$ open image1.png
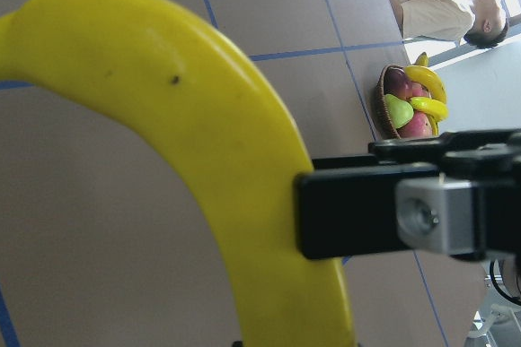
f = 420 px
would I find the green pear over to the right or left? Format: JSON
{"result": "right"}

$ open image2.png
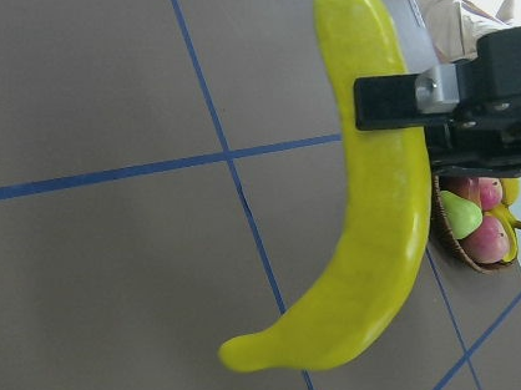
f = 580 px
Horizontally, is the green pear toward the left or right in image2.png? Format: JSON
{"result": "right"}

